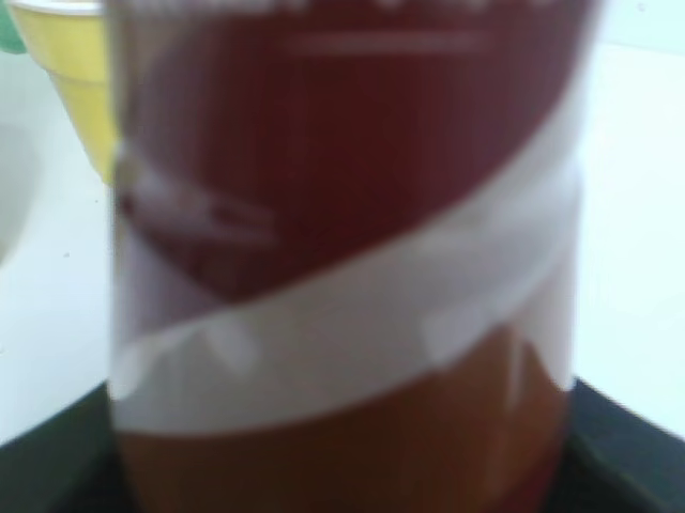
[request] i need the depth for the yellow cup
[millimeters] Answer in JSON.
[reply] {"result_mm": 165}
